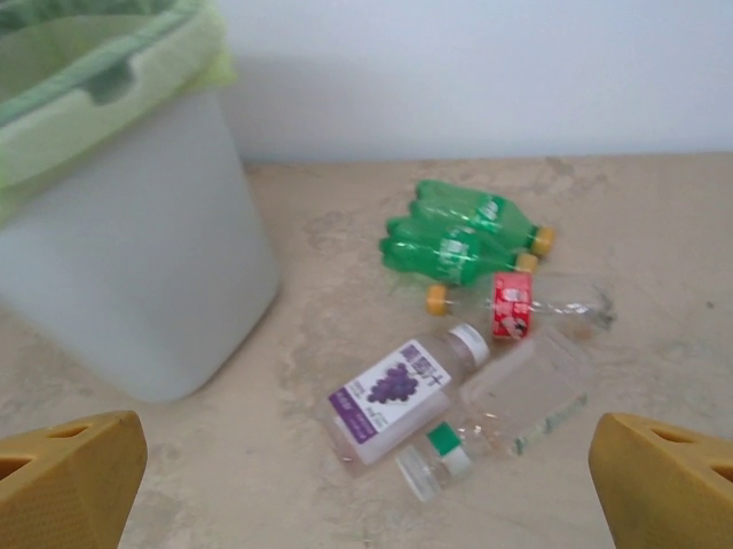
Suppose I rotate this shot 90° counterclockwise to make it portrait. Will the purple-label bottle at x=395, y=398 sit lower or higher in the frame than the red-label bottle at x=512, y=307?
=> Lower.
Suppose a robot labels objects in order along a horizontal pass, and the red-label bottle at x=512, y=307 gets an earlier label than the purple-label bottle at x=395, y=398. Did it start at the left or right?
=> Right.
